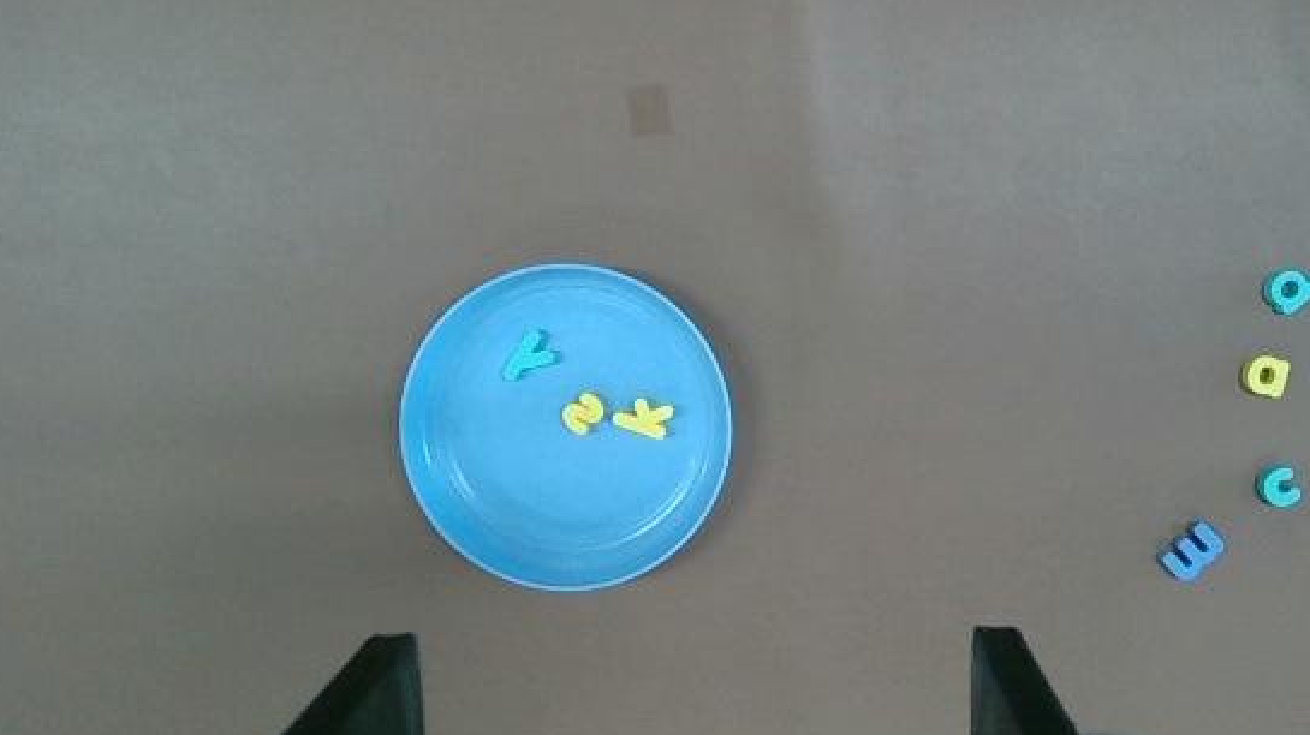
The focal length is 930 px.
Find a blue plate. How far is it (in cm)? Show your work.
Pixel: (556, 496)
Edges: (400, 427), (731, 427)
Span in the image = 731 - 400 = 331 px
True span ≈ 19.9 cm
Depth = focal length * true span / span in the image = 930 * 19.9 / 331 = 55.9 cm
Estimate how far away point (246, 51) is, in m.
0.559
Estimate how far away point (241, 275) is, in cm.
56.9
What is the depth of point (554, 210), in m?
0.571
